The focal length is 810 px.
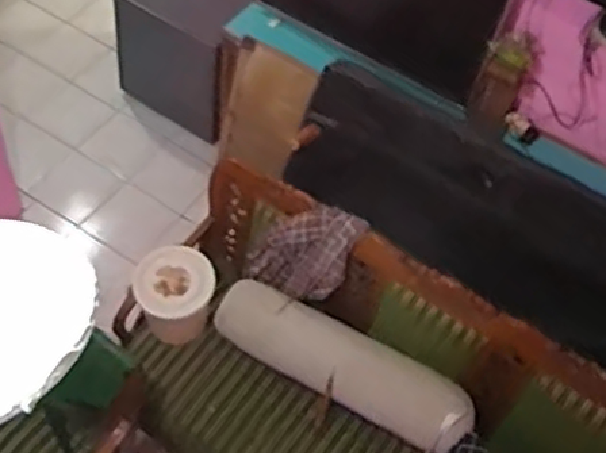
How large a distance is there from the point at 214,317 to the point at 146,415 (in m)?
0.393

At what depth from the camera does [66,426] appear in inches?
76.34

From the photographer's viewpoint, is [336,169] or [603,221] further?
[336,169]

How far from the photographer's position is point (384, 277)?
2682mm

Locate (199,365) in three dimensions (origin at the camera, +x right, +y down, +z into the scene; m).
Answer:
(-0.349, 0.467, 2.802)

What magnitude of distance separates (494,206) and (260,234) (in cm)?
80.6

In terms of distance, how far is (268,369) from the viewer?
9.260 feet

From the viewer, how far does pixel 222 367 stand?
280.5 centimetres

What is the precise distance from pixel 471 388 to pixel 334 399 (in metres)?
0.456

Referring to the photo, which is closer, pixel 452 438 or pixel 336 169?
pixel 452 438

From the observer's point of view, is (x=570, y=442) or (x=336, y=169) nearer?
(x=570, y=442)

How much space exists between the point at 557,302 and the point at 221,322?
1.156 m

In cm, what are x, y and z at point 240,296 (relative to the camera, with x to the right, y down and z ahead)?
(-22.1, 24.5, 290.6)

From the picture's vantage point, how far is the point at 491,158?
2701 millimetres

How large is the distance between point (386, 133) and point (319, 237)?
0.435 m

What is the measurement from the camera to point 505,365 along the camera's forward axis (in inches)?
98.76

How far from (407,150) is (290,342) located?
76.6cm

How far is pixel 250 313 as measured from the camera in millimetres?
2860

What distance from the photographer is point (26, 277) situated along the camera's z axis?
572 mm

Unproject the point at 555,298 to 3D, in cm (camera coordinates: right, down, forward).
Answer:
(85.3, 24.0, 275.4)

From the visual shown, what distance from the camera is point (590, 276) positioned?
8.922 feet
